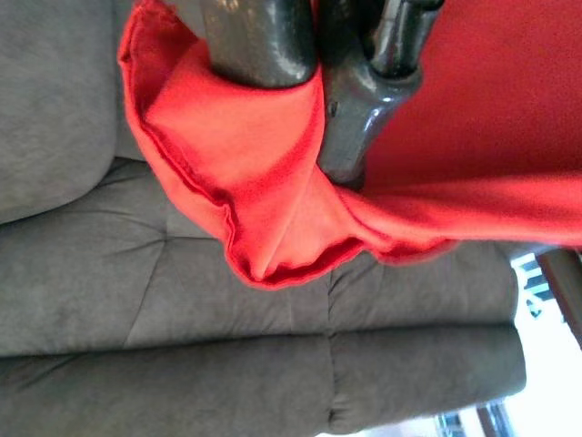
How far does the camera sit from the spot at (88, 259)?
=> 0.575 meters
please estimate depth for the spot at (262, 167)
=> 0.067 meters
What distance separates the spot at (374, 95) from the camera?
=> 0.060 meters
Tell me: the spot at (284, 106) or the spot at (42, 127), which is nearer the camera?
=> the spot at (284, 106)
